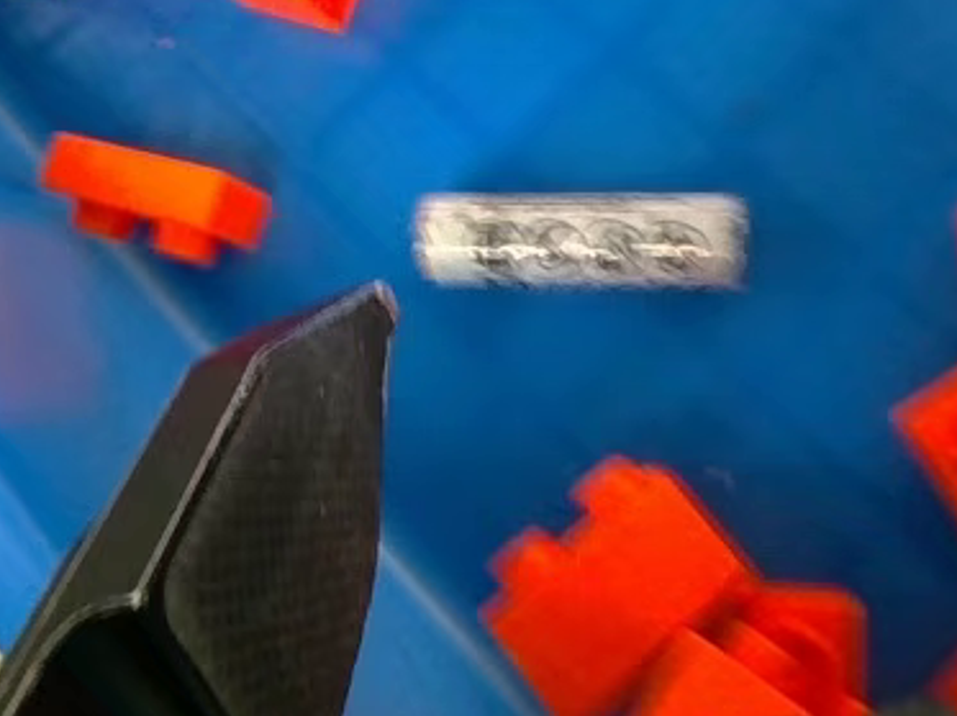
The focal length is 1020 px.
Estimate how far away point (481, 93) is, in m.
0.164
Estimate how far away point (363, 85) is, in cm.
16.6
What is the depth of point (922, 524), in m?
0.138
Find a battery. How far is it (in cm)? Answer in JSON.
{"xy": [581, 245], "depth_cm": 14.3}
